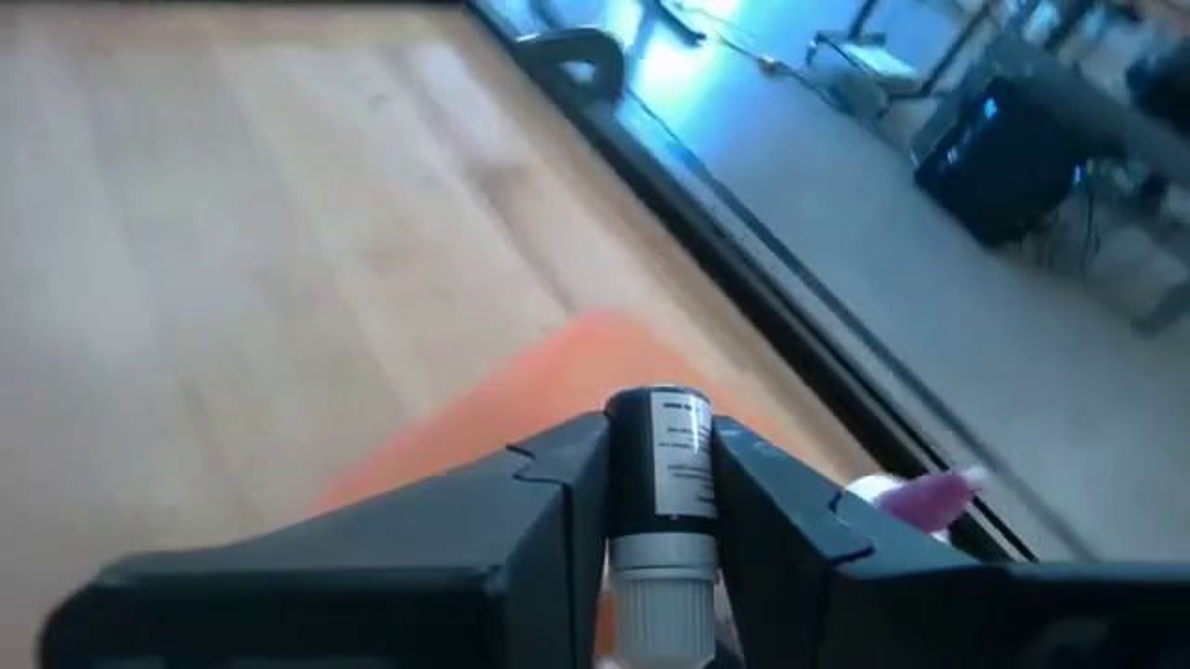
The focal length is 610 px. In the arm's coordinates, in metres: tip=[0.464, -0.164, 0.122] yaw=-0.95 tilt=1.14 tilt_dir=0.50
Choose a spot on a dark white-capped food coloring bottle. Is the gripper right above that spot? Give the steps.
Dark white-capped food coloring bottle: at (662, 463)
Where the gripper would land: (664, 437)
Error right in the image ≈ -0.004 m
Error up in the image ≈ -0.013 m
Image right, in the arm's axes = (cos(yaw), sin(yaw)) = (cos(-0.95), sin(-0.95)) = (0.582, -0.813)
Image up, in the arm's axes = (-sin(yaw), cos(yaw)) = (0.813, 0.582)
Move = error right × image right + error up × image up = -0.004 × (0.582, -0.813) + (-0.013) × (0.813, 0.582) = (-0.013, -0.004) m
Target = tip + move = (0.464, -0.164) + (-0.013, -0.004) = (0.451, -0.168) m
Distance to move = √((-0.013)² + (-0.004)²) = 0.014 m
Lined up (within 0.02 m)? 0.014 < 0.02, so yes
